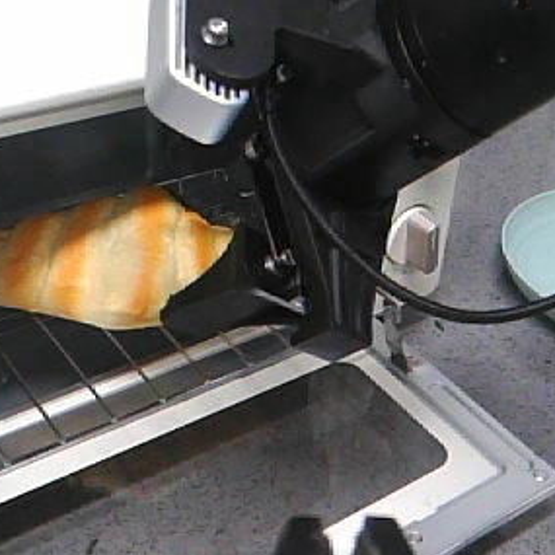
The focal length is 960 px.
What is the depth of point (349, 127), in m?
0.298
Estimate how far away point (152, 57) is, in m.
0.273
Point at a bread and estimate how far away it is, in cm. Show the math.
Position in the image: (104, 263)
Edge pixels: (75, 209), (105, 325)
Size in pixels = sqrt((105 - 75)**2 + (325 - 209)**2) = 120 px
Physical size ~ 5.7 cm
Depth = focal length * physical size / size in pixels = 960 * 5.7 / 120 = 45.6 cm
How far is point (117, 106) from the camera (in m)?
0.375
